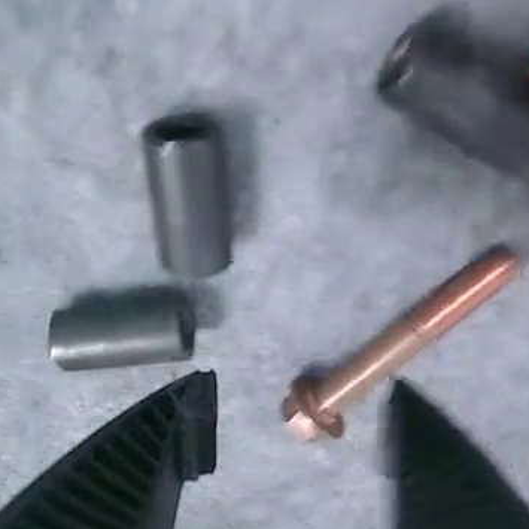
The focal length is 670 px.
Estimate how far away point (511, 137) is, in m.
0.134
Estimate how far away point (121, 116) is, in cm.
15.0
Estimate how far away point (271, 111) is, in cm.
14.8
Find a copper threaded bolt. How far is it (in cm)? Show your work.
Location: (315, 403)
Opposite edges: (292, 430), (496, 246)
Size in pixels = √((496 − 292)² + (430 − 246)²) = 275 px
Actual size ≈ 7.2 cm
Depth = focal length × actual size ÷ size in pixels = 670 × 7.2 ÷ 275 = 17.5 cm
